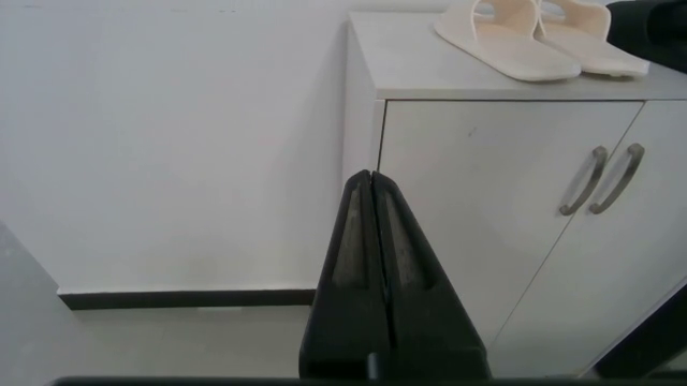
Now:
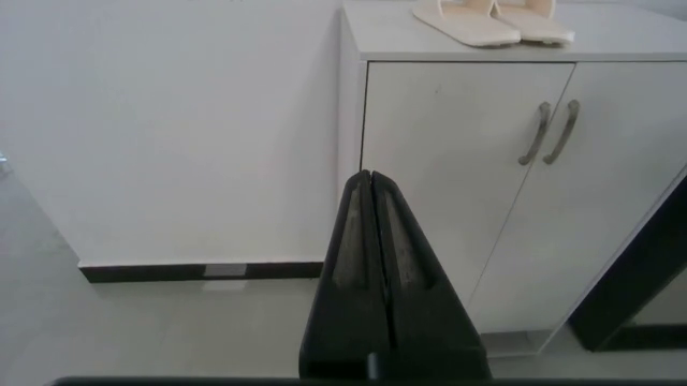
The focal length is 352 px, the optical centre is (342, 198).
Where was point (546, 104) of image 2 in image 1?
[602, 148]
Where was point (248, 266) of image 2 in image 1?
[241, 293]
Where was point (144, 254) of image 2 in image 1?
[129, 280]
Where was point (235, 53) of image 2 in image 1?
[226, 69]
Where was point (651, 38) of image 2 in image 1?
out of view
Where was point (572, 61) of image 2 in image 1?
[641, 99]
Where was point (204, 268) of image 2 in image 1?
[194, 295]
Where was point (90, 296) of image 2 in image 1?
[71, 324]
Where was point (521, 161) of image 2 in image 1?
[563, 210]
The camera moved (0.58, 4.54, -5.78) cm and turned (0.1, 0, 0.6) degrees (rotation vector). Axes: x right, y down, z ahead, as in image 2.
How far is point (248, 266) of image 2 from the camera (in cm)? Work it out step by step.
Match in image 1: (241, 293)
Lens distortion: small
With the camera's turn undone = (241, 293) rotated by (-0.1, 0, -0.6) degrees = (242, 295)
Disparity in y = 295 - 266 = 29 px
Pixels from centre = 295 - 198 = 97 px
Depth = (focal length · move down - pixels from centre · move ahead) / disparity = (352 · 4.54 - 97 · (-5.78)) / 29 = (1598.08 - (-560.66)) / 29 = 2158.74 / 29 = 74.4 cm
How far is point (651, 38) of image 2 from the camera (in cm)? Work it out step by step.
Match in image 1: out of view, so can't triangulate
Depth ≈ 31.0 cm
